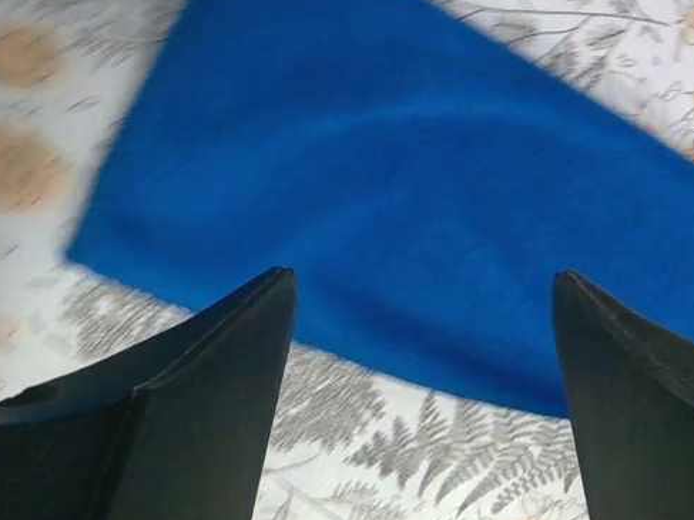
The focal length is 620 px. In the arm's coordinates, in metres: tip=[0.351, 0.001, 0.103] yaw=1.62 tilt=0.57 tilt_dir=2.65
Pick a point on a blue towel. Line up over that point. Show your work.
Blue towel: pixel (348, 147)
Going straight down, the gripper lands at: (348, 159)
Error right in the image ≈ 0.001 m
Error up in the image ≈ 0.004 m
Image right, in the arm's axes = (cos(yaw), sin(yaw)) = (cos(1.62), sin(1.62)) = (-0.049, 0.999)
Image up, in the arm's axes = (-sin(yaw), cos(yaw)) = (-0.999, -0.049)
Move = error right · image right + error up · image up = 0.001 · (-0.049, 0.999) + 0.004 · (-0.999, -0.049) = (-0.004, 0.001) m
Goal = tip + move = (0.351, 0.001) + (-0.004, 0.001) = (0.347, 0.002) m
Length of the move = √((-0.004)² + 0.001²) = 0.004 m
Lined up before the move (within 0.02 m)? 0.004 < 0.02, so yes
